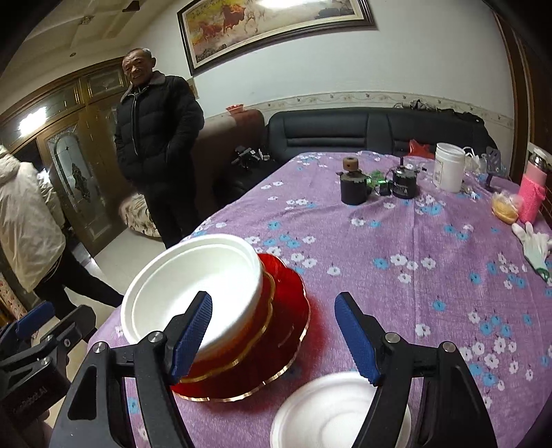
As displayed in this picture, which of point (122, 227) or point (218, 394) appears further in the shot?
point (122, 227)

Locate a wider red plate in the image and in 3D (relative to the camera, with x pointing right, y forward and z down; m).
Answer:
(290, 331), at (0.015, 0.174, 0.083)

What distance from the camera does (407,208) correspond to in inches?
14.42

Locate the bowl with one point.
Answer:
(193, 286)

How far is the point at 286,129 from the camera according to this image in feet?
4.97

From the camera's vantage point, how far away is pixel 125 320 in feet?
0.49

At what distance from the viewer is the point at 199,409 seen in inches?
6.18

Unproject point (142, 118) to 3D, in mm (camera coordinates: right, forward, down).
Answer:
(-643, 775, -589)

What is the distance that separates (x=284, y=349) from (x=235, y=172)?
1402mm

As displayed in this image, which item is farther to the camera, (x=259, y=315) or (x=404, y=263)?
(x=404, y=263)

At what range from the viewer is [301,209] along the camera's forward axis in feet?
1.42

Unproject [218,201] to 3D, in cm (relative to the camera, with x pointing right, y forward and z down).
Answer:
(-39.9, 151.4, -27.0)

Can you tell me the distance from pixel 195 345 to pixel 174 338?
0.02 m

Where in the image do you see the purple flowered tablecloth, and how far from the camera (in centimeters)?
(414, 276), 24.6 centimeters

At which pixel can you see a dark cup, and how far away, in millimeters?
(354, 186), 392 millimeters

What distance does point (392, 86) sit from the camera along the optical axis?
3.591 feet

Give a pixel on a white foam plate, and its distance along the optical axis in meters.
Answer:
[331,414], 0.141 meters

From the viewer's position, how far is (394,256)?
28.2 centimetres

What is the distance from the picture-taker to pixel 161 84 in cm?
73.7

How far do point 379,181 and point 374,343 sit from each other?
43.8cm

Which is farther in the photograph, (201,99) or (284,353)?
(201,99)

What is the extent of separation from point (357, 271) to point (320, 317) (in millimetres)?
89
